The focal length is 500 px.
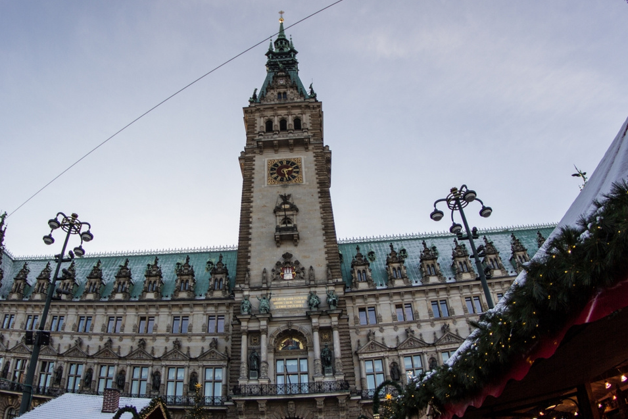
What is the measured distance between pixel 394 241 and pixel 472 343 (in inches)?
1565

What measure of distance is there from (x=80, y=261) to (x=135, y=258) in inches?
235

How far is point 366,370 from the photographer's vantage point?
34.2 meters

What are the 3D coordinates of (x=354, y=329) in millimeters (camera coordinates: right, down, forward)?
(2844, 8688, 35975)

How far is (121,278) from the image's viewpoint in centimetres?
4146

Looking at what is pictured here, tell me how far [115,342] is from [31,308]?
8.52 meters

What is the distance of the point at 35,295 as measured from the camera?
41357 mm

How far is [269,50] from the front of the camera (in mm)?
53562

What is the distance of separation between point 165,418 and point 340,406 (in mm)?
17570

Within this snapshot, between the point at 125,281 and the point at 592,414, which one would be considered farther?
the point at 125,281

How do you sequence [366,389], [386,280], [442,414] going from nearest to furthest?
[442,414] < [366,389] < [386,280]

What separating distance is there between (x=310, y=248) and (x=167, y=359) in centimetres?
1339

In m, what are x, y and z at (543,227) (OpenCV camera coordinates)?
(20.10, 1.62, 45.20)

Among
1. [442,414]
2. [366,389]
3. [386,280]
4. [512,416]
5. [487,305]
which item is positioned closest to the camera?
[442,414]

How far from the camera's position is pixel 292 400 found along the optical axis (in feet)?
101

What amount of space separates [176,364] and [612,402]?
107 ft

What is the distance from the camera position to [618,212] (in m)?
3.16

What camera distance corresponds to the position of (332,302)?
110 ft

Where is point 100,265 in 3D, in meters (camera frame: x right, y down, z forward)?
(-19.58, 5.14, 44.60)

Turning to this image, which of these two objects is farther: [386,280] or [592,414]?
[386,280]

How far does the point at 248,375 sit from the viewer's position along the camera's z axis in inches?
1263

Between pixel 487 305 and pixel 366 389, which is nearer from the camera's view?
pixel 487 305

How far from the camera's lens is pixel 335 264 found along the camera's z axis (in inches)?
1412
